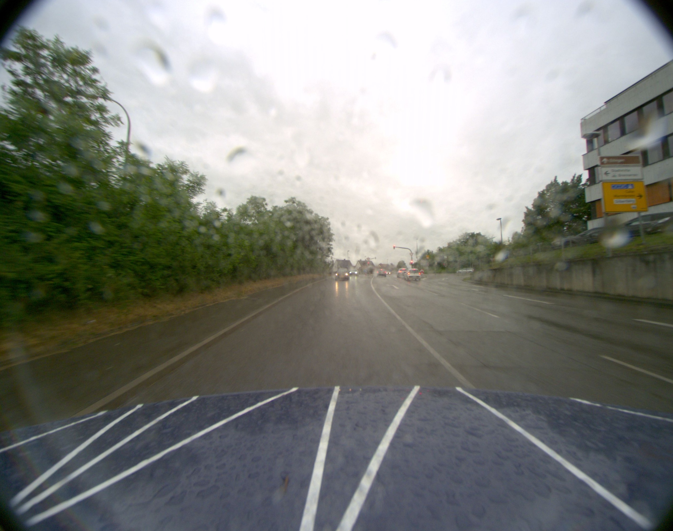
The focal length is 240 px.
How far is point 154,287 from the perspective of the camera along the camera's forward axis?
24.3 ft

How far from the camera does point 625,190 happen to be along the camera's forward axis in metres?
11.0

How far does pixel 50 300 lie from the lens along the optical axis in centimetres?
469

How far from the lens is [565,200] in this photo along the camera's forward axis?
2624 cm

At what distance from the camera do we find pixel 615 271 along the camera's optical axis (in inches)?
411

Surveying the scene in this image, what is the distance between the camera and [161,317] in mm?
6835

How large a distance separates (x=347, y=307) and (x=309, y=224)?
23258 millimetres

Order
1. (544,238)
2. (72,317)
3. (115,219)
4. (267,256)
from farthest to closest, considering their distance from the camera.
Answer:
(544,238) > (267,256) > (115,219) > (72,317)

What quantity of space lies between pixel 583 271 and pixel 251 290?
17.6 meters

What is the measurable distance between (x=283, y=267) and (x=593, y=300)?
812 inches

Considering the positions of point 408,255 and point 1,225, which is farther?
point 408,255

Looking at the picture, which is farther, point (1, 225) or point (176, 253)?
point (176, 253)

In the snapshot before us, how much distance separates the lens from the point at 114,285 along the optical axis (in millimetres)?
5750

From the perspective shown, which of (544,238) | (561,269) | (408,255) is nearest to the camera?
(561,269)

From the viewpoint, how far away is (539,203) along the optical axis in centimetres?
2854

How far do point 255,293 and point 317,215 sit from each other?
1012 inches

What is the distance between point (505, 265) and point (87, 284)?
76.8 ft

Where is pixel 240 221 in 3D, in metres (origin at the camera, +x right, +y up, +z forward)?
(-6.33, 3.05, 15.35)

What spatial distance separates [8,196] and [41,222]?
0.61 metres

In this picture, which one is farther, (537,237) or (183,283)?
(537,237)

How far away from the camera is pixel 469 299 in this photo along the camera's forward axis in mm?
11685

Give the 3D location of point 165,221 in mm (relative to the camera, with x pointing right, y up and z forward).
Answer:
(-6321, 1726, 8662)

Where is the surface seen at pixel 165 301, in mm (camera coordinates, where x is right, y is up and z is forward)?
(-5758, -1112, 7896)
